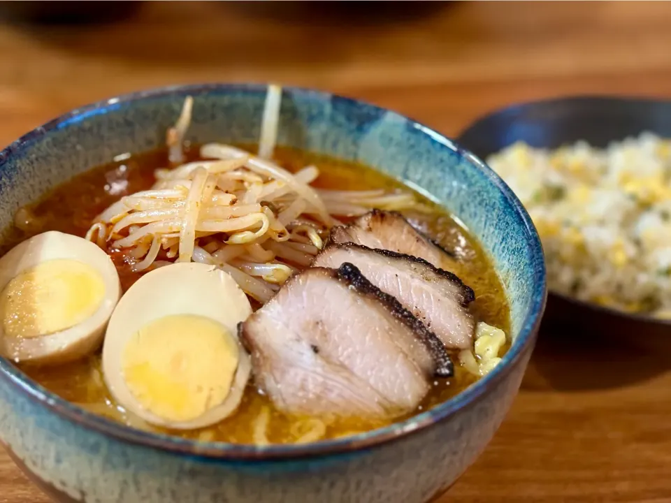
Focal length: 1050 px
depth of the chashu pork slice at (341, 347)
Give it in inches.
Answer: Measured from the camera, the chashu pork slice at (341, 347) is 12.1 in away.
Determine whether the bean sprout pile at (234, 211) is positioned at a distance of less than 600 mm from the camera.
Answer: Yes
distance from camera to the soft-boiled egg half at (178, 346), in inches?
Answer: Seen from the camera, the soft-boiled egg half at (178, 346) lies at a depth of 11.9 in.
